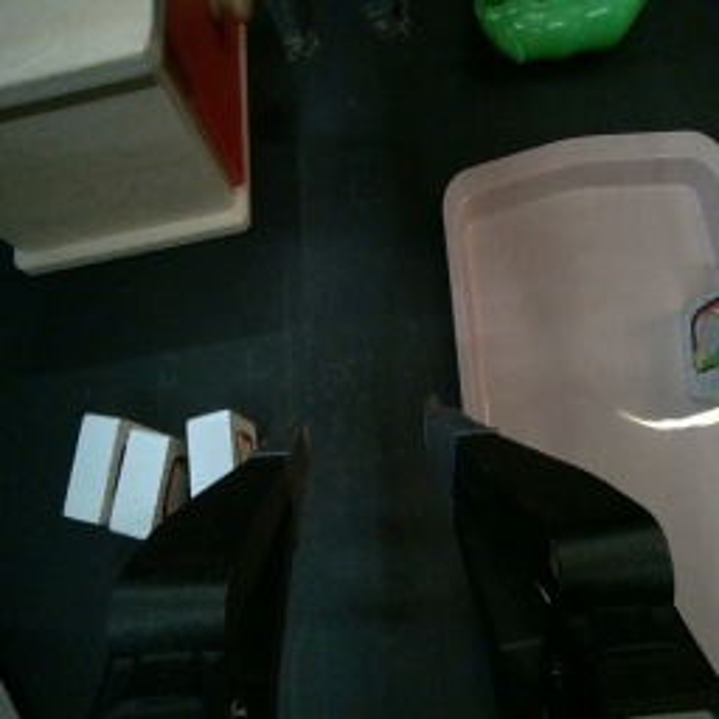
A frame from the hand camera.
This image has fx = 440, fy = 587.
- Tell me if the surface at <492, 161> is beyond 40 cm from the camera. (Y/N)
= N
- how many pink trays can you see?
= just one
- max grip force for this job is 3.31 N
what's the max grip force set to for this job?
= the max grip force is 3.31 N.
- Please determine how far apart the white-and-brown block near <158, 470> and the surface at <681, 327> are. Give it in centimeters. Leave out the unit.
= 24.1
- Find the depth of the surface at <560, 330>. Give it in centimeters. Leave out the unit.
= 20.9
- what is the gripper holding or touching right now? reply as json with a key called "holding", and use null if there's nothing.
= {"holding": null}
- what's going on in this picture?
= a black gripper is open over a dark surface, with small white blocks on the left, a pale pink tray on the right, a wooden box at the top left and something shiny and green at the top.
